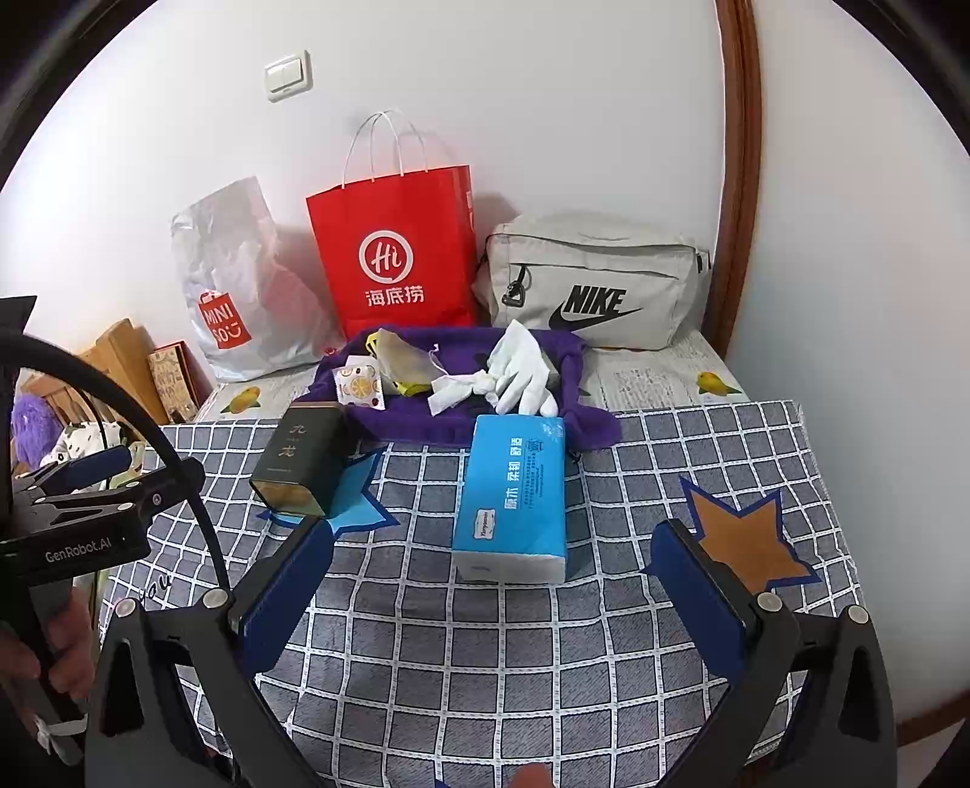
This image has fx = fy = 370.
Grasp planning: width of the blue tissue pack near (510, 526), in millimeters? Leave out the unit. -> 85
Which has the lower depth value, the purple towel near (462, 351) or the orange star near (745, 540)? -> orange star
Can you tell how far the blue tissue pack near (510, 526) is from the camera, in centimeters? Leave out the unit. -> 27.9
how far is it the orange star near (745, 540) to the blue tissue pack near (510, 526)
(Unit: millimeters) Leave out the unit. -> 244
